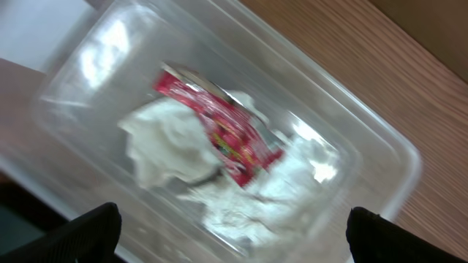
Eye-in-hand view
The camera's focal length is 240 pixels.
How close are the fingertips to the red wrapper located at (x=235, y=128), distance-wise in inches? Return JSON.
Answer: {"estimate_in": 5.4}
